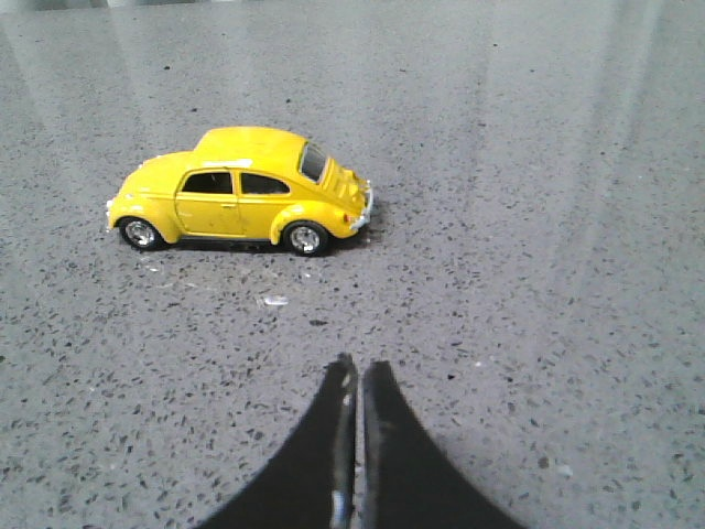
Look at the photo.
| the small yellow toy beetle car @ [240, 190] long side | 0.106 metres |
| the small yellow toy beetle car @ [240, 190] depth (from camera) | 0.211 metres |
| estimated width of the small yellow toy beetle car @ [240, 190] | 0.049 metres |
